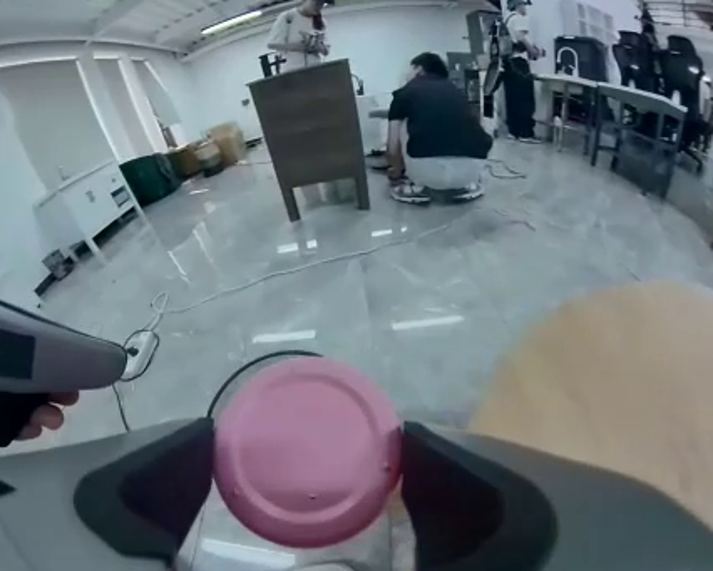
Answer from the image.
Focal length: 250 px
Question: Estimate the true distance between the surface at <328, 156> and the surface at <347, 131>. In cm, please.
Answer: Estimated: 14.6 cm.

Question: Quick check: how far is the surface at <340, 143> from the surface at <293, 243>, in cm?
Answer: It's about 53.1 cm.

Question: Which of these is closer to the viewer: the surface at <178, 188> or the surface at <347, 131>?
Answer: I'd say the surface at <347, 131>.

